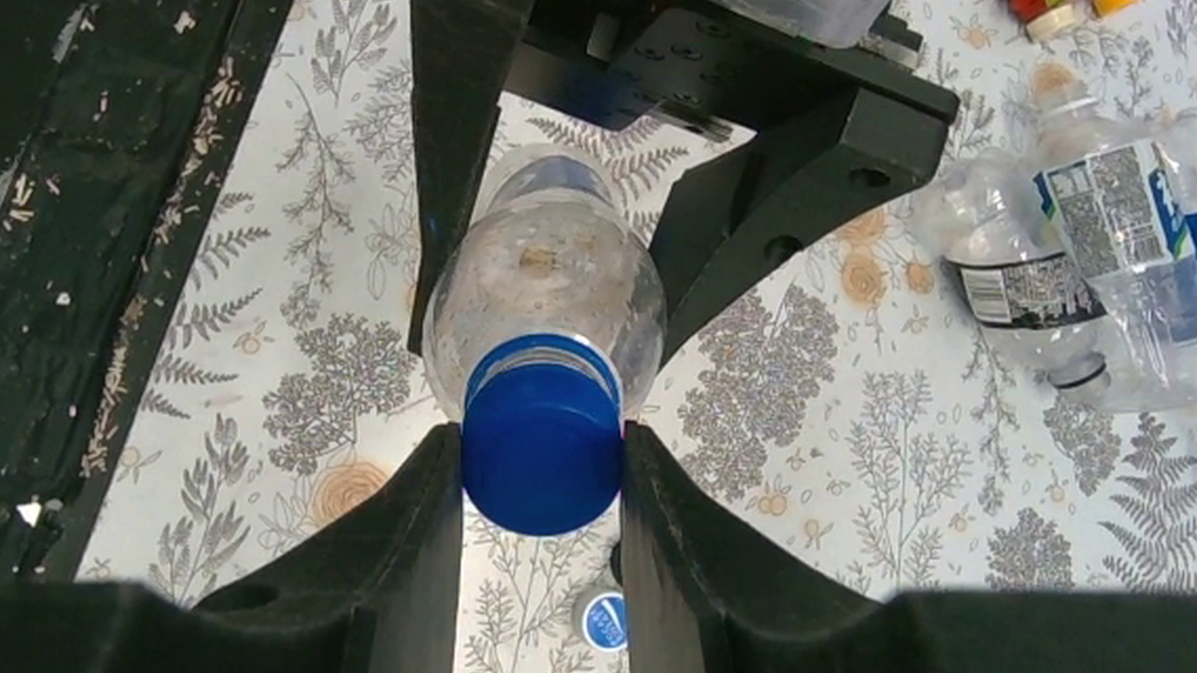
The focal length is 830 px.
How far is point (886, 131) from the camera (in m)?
0.153
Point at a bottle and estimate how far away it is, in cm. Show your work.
Location: (545, 312)
Edge pixels: (429, 303), (653, 376)
Apparent size = √((653 - 429)² + (376 - 303)²) = 236 px
Actual size ≈ 5.4 cm
Depth = focal length · actual size / apparent size = 830 · 5.4 / 236 = 19.0 cm
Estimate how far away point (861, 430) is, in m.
0.468
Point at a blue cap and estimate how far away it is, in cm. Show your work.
Location: (541, 442)
Edge pixels: (519, 533), (565, 366)
Apparent size = √((565 - 519)² + (533 - 366)²) = 173 px
Actual size ≈ 3.1 cm
Depth = focal length · actual size / apparent size = 830 · 3.1 / 173 = 14.9 cm
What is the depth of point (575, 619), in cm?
41.1
